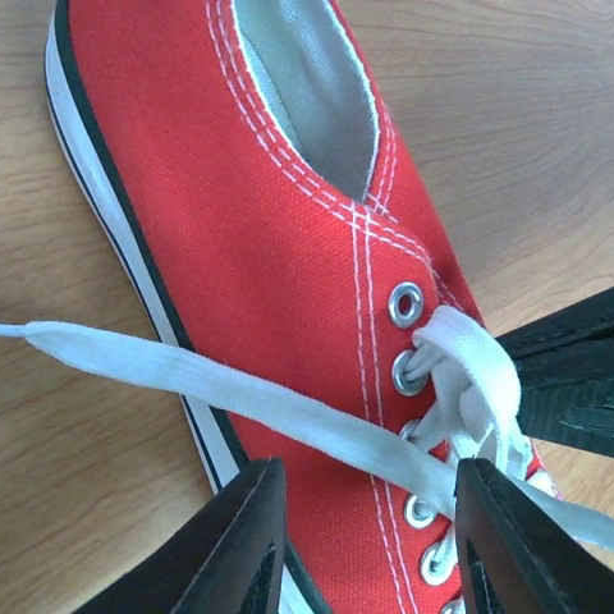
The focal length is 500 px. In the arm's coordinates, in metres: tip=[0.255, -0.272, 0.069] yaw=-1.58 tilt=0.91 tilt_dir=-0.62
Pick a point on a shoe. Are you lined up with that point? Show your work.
Shoe: at (238, 156)
Where the gripper would land if it went straight down: (337, 485)
Error right in the picture ≈ -0.032 m
Error up in the picture ≈ 0.061 m
Picture right, in the arm's axes = (cos(yaw), sin(yaw)) = (cos(-1.58), sin(-1.58)) = (-0.009, -1.000)
Picture up, in the arm's axes = (-sin(yaw), cos(yaw)) = (1.000, -0.009)
Move = error right * picture right + error up * picture up = -0.032 * (-0.009, -1.000) + 0.061 * (1.000, -0.009) = (0.061, 0.031) m
Target = tip + move = (0.255, -0.272) + (0.061, 0.031) = (0.316, -0.241) m
Length of the move = sqrt(0.061^2 + 0.031^2) = 0.068 m
Lined up (within 0.02 m)? 0.068 >= 0.02, so no
